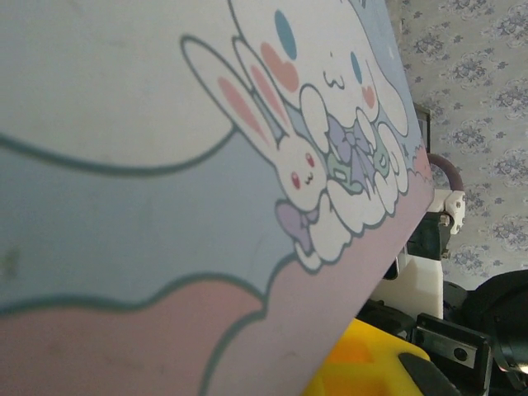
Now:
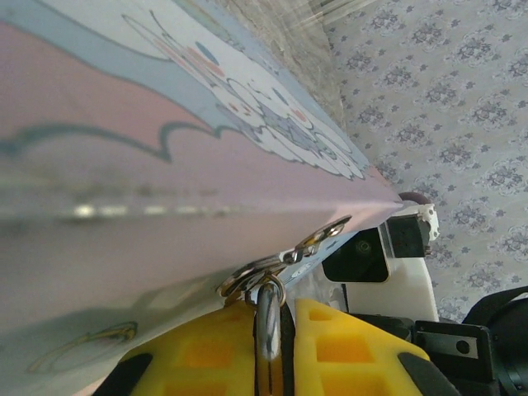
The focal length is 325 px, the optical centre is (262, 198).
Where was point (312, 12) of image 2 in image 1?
out of view
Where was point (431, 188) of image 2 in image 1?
[477, 133]
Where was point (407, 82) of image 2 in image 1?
[480, 7]
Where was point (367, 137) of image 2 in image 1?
[419, 69]
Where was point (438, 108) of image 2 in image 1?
[509, 43]
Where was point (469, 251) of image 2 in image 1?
[503, 202]
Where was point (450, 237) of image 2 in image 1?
[485, 186]
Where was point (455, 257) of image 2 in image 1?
[486, 207]
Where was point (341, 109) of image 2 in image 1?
[397, 33]
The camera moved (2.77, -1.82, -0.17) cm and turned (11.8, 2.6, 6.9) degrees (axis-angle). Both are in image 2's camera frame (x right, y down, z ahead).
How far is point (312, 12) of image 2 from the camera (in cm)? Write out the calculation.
Match in image 1: out of view, so can't triangulate
Depth ≈ 56.1 cm
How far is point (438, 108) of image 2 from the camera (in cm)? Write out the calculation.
Match in image 1: (509, 43)
Lens distortion: small
Corrected for the turn = (509, 43) rotated by (-11.8, -2.6, -6.9) degrees = (455, 98)
Parallax in x = 455 − 438 = 17 px
Pixels from centre = 455 − 262 = 193 px
Depth = (focal length × move right − pixels from centre × move ahead) / parallax = (325 × 2.77 − 193 × (-0.17)) / 17 = (900.25 − (-32.81)) / 17 = 933.06 / 17 = 54.9 cm
